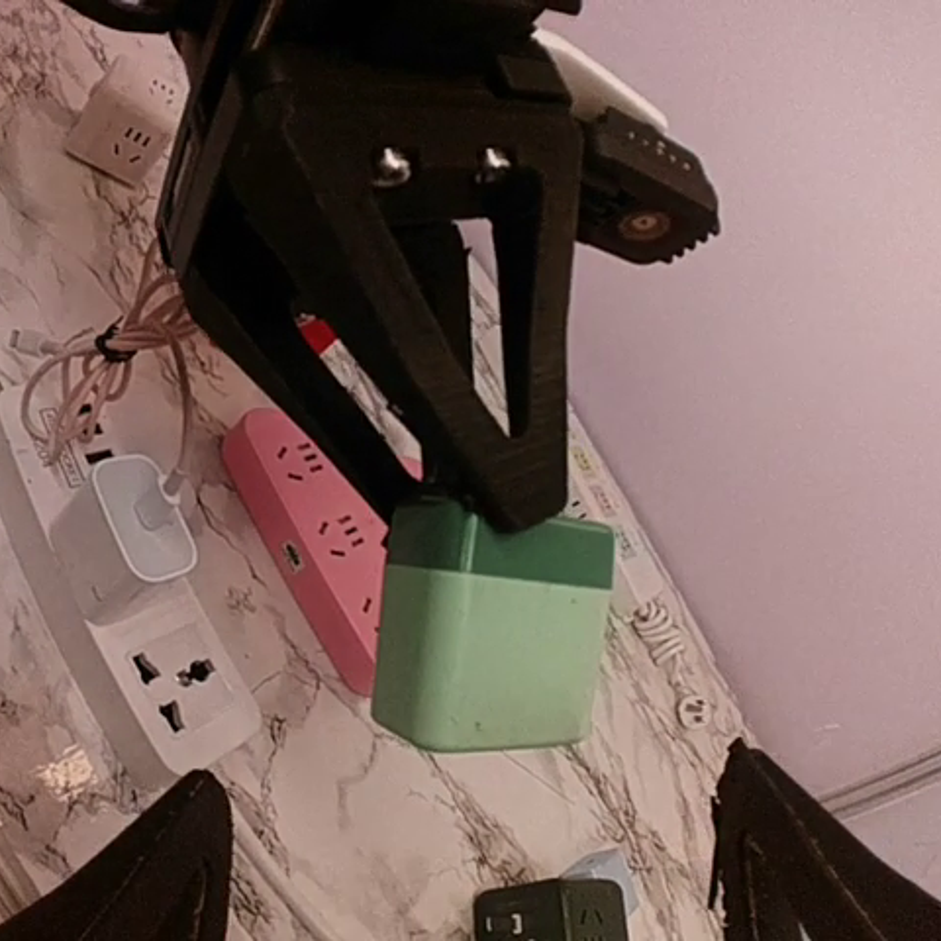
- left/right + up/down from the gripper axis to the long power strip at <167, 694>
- 10.1 cm to the left; 7.6 cm down
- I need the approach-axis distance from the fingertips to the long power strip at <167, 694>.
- 9.4 cm
